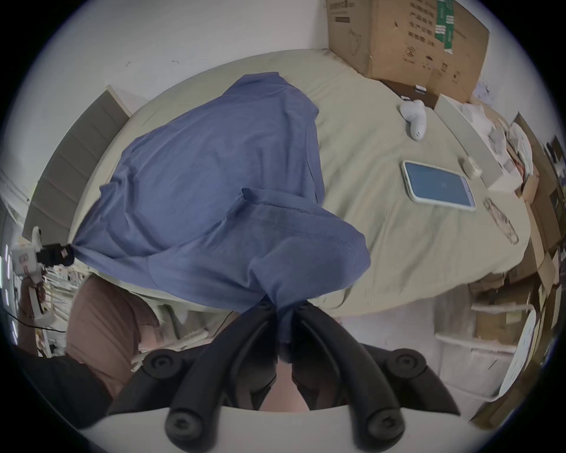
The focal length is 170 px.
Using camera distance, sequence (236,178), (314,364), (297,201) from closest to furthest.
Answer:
(314,364) → (297,201) → (236,178)

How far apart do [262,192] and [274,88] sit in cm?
30.6

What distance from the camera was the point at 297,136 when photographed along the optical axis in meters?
0.210

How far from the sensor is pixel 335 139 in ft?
0.805

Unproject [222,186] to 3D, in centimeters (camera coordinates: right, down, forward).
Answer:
(-7.3, -4.9, 19.1)

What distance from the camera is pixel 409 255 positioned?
16.6 centimetres

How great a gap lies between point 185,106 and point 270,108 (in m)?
0.409

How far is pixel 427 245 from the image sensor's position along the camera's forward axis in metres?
0.164

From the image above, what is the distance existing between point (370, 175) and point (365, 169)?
1.2 centimetres

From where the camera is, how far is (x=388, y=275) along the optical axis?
164 millimetres

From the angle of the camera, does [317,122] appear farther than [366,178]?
Yes

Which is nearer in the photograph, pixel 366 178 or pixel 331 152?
pixel 366 178

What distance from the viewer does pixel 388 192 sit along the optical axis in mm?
198

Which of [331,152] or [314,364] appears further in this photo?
[331,152]

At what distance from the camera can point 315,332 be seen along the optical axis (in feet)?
0.214

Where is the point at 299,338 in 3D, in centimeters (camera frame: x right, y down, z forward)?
(0.9, 5.9, 7.6)

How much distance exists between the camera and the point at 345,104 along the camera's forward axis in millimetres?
285

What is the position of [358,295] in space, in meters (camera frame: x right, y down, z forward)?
(0.083, 0.076, 0.163)

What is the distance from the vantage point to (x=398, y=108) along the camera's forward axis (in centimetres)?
27.1

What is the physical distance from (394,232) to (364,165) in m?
0.108

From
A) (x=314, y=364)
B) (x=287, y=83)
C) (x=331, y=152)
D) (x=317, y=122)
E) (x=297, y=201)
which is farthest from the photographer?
(x=287, y=83)

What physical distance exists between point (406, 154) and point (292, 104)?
0.219m

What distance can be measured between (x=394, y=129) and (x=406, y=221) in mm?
204
